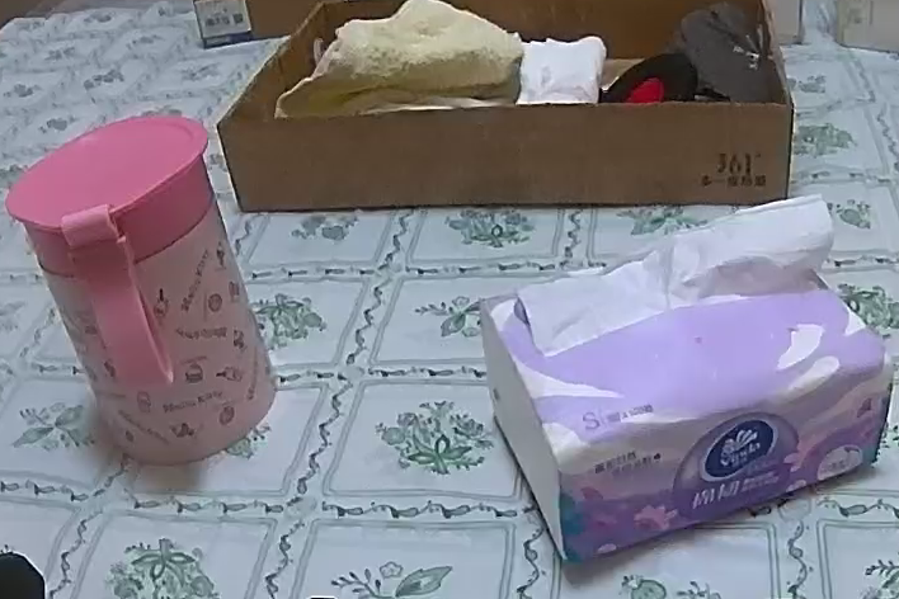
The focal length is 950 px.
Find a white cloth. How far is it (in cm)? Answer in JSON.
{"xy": [563, 69], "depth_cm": 58.2}
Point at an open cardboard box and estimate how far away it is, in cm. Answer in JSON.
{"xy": [500, 168], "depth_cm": 52.7}
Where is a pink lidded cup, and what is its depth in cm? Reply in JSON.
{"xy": [140, 296], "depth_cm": 34.6}
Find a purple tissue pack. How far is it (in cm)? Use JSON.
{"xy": [692, 388], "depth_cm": 32.4}
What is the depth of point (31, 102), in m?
0.749
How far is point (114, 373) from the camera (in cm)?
37.9
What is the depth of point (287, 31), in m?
0.796
